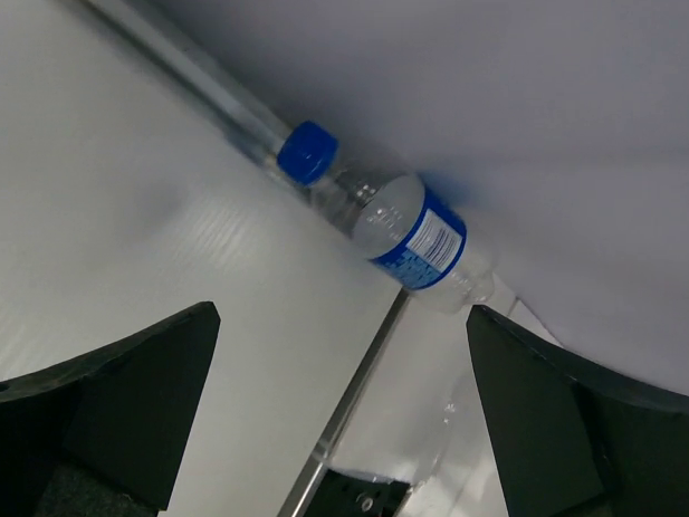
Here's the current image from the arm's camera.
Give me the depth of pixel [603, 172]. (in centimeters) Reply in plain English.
17.7 cm or so.
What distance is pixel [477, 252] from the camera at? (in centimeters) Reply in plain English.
Depth: 26.8 cm.
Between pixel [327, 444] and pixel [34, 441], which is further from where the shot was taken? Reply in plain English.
Pixel [327, 444] sits farther back.
